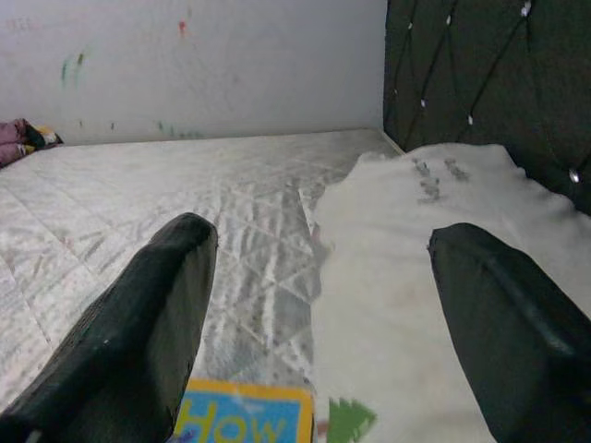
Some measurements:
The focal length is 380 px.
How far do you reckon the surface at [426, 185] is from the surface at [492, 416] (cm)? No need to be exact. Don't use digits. forty-two centimetres
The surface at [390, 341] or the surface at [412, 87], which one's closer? the surface at [390, 341]
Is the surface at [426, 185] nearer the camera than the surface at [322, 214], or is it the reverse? the surface at [426, 185]
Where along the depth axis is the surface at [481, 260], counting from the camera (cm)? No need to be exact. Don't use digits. eight centimetres
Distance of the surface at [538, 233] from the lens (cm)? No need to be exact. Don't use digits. thirty-four centimetres
